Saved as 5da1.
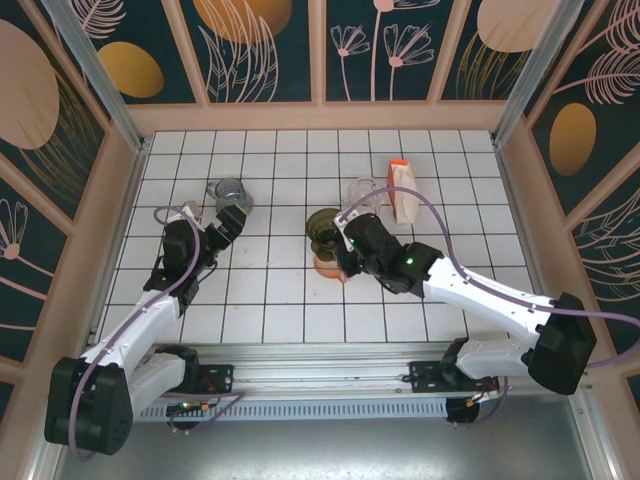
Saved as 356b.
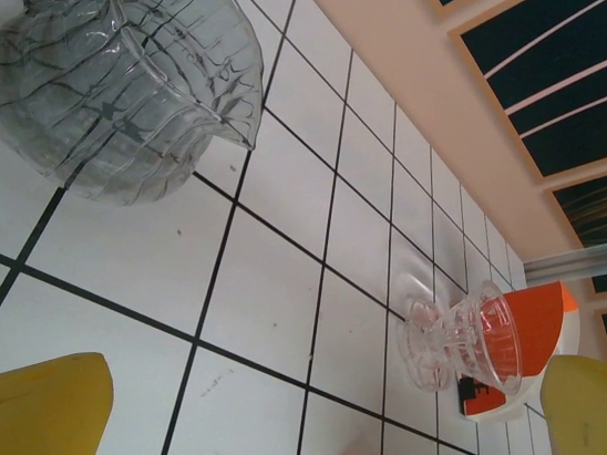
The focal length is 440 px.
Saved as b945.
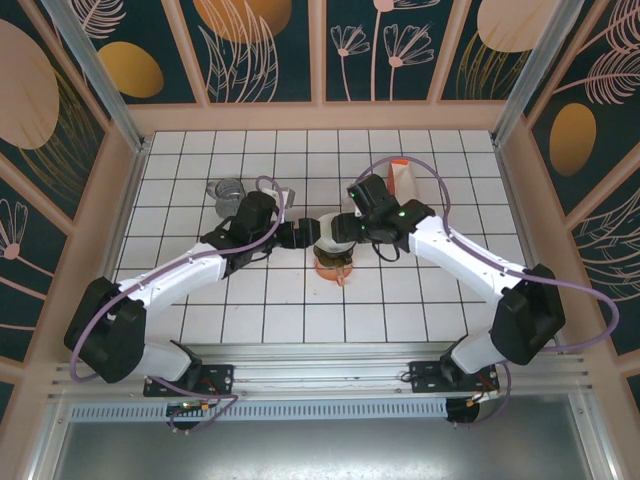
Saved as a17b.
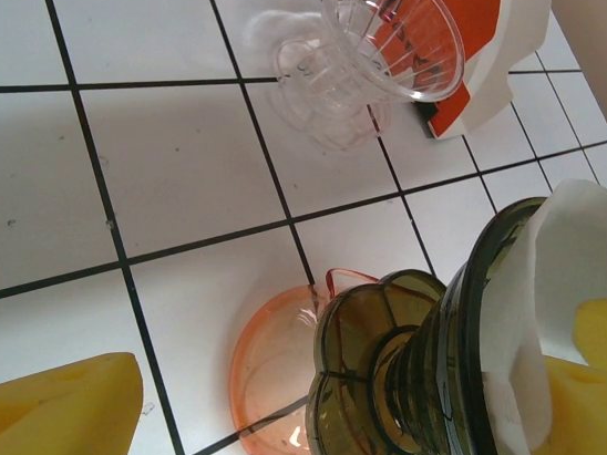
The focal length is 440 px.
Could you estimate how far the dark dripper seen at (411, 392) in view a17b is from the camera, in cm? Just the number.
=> 13.5
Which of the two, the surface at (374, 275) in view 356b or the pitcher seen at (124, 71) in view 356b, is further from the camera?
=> surface at (374, 275) in view 356b
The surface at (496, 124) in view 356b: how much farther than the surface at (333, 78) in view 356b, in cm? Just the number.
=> 13.2
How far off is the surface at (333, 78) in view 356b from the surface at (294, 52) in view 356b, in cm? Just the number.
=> 6.4
